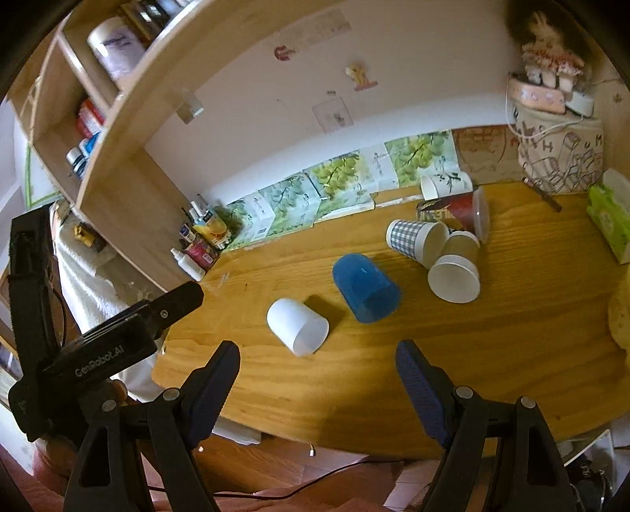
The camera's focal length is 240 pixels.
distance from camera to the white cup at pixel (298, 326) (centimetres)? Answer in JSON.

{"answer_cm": 32.8}

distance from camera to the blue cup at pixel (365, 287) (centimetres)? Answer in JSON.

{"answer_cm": 30.9}

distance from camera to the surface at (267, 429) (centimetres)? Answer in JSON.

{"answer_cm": 30.5}

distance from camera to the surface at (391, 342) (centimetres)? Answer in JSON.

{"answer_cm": 30.9}

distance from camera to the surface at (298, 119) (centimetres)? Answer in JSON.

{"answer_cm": 45.8}

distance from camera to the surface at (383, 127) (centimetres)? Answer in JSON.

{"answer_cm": 43.2}

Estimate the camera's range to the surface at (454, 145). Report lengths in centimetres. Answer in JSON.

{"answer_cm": 41.2}

